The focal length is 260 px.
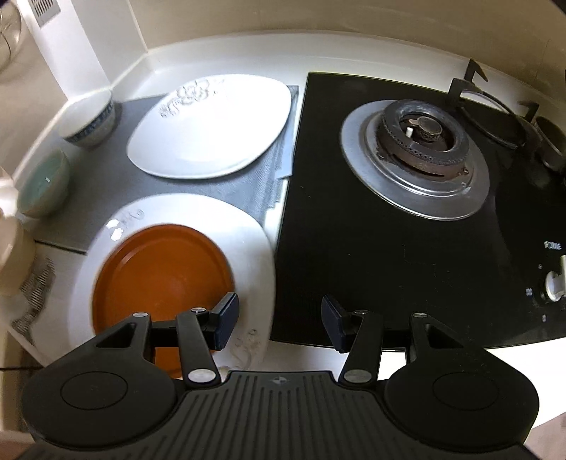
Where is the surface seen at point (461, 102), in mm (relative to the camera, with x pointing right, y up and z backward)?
(307, 226, -328)

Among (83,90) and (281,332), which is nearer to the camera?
(281,332)

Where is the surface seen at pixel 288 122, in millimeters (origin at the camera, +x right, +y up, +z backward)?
(12, 142, -311)

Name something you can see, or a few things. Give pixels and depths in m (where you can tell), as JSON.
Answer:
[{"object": "steel burner", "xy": [417, 166], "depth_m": 0.243}, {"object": "round white plate", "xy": [255, 255], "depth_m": 0.214}, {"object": "cream bowl", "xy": [11, 255]}, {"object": "blue-patterned bowl", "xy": [90, 120], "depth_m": 0.304}, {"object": "square white plate", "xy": [212, 131], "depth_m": 0.321}, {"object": "teal bowl", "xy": [44, 184]}]

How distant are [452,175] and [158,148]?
1.168 ft

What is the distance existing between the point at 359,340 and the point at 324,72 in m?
0.437

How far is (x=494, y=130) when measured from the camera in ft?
0.974

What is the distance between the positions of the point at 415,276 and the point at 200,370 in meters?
0.209

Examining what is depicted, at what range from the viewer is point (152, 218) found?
0.245 m

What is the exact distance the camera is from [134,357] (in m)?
0.060

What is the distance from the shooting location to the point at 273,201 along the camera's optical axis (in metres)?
0.260

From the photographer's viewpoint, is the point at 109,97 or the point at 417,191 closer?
the point at 417,191

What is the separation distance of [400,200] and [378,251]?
0.210ft

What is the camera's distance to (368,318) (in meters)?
0.090

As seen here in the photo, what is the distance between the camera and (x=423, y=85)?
1.162 feet

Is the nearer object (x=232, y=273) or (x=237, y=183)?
(x=232, y=273)

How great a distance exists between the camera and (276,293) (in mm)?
221

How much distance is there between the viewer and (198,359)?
0.215ft
